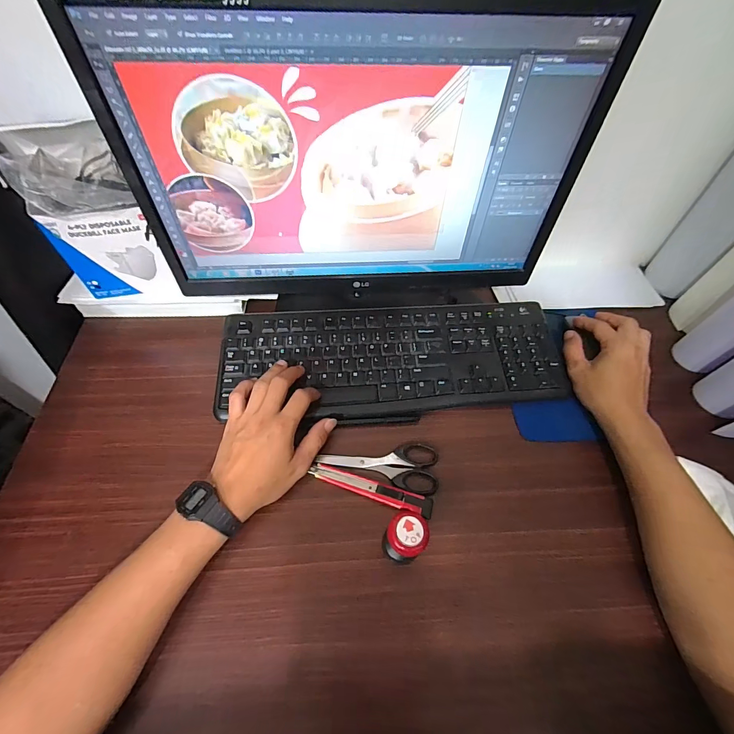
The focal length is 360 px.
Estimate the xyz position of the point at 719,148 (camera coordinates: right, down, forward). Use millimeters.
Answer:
(444, -275, 451)

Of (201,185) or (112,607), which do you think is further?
(201,185)

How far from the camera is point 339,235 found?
39.5 cm

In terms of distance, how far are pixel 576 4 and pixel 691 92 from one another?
12.21 inches

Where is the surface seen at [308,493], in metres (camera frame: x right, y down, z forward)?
(-0.063, 0.136, 0.387)

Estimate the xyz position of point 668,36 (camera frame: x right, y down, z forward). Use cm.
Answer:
(36.5, -40.1, 43.4)

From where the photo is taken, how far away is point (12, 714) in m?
0.24

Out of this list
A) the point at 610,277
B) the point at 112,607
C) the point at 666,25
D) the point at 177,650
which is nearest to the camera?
the point at 112,607

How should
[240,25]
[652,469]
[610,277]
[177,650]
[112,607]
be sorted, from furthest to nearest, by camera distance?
1. [610,277]
2. [652,469]
3. [177,650]
4. [112,607]
5. [240,25]

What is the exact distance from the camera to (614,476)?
1.325 ft

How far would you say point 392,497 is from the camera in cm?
38.1

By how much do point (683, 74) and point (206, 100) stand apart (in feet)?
1.83

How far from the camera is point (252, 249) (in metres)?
0.40

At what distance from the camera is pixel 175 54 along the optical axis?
266 millimetres

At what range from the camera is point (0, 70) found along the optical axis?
34.6cm

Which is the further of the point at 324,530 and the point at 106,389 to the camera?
the point at 106,389

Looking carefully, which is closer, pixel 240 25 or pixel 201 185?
pixel 240 25

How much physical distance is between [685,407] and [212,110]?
25.34 inches

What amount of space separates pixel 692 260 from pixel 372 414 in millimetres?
521

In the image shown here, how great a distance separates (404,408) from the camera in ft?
1.43

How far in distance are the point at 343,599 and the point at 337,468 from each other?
126mm

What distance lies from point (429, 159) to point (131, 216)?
326 millimetres

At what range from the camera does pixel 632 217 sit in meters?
0.54
